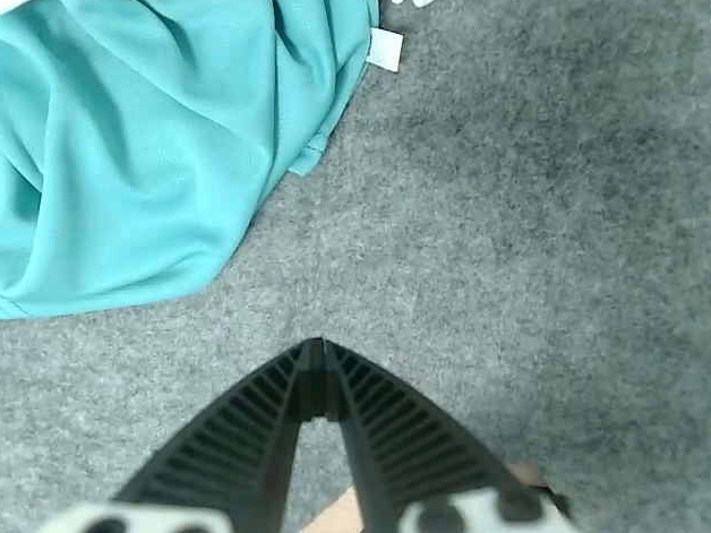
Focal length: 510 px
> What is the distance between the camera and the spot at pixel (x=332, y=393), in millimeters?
117
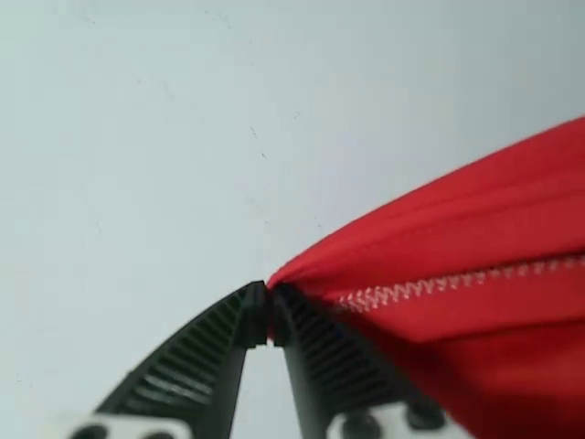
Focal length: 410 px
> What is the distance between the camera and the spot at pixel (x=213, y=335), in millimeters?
104
